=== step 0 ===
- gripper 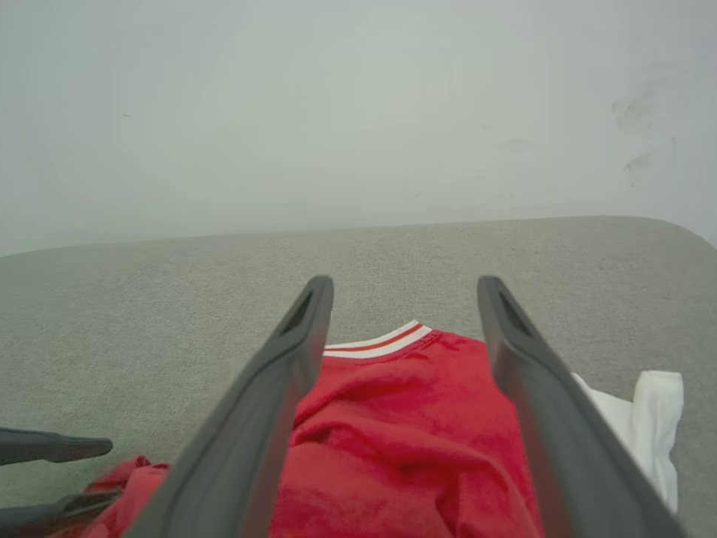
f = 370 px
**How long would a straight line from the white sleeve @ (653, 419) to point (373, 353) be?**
0.188 metres

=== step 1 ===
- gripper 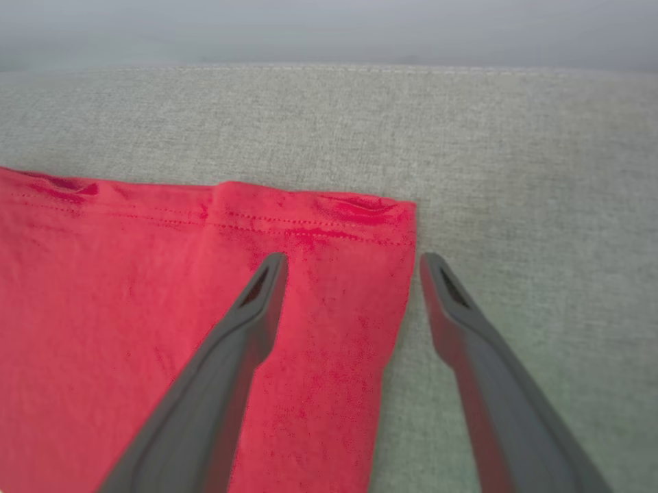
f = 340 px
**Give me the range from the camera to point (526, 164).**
0.130 metres

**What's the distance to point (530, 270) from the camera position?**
0.119 metres

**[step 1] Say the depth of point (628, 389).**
0.104 metres

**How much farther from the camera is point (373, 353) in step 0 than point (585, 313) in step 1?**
0.151 metres

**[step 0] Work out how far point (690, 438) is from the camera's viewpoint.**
0.200 metres

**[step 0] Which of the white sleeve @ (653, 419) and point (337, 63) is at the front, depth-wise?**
The white sleeve @ (653, 419)

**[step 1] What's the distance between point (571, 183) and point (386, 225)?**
0.075 metres

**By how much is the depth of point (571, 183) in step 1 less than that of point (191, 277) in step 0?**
0.310 metres

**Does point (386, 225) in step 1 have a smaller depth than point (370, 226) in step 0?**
Yes

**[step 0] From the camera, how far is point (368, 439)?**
0.188 metres

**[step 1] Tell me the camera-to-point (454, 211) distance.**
0.131 metres

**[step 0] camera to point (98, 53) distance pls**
0.585 metres

